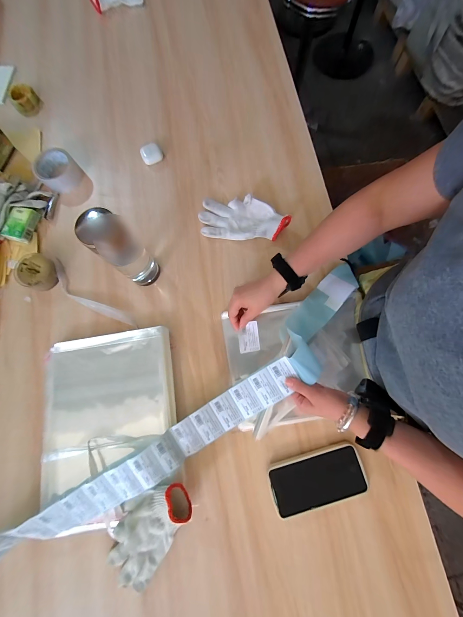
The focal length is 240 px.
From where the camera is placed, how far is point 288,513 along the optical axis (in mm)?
408

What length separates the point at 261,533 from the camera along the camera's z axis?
1.415ft

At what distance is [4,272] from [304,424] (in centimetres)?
72.6

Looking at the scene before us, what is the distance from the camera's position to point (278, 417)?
450 mm

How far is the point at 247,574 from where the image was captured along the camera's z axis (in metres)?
0.417

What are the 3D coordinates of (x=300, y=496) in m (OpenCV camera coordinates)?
(0.118, 0.323, 0.414)

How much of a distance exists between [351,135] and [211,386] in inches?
75.14

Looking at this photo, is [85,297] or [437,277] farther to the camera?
[85,297]

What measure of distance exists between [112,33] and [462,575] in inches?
95.74

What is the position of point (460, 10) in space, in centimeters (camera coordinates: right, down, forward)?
(107.3, -139.9, 113.4)

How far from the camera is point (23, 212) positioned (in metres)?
0.554

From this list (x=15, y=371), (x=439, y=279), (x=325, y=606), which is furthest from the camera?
(x=15, y=371)

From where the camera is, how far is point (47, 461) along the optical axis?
435 millimetres

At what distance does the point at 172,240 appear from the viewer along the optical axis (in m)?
0.540

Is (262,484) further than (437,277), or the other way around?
(262,484)

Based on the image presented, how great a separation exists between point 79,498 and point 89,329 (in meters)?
0.296

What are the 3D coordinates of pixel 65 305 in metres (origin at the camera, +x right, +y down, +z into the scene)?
(-0.362, -0.006, 0.526)

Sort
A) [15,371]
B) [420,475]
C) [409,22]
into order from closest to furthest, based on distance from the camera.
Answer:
[420,475] → [15,371] → [409,22]

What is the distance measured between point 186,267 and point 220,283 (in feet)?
0.274

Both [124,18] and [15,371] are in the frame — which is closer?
[15,371]

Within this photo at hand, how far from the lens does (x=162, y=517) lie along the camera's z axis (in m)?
0.402

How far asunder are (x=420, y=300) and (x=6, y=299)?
2.474ft

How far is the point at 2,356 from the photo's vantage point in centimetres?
51.1
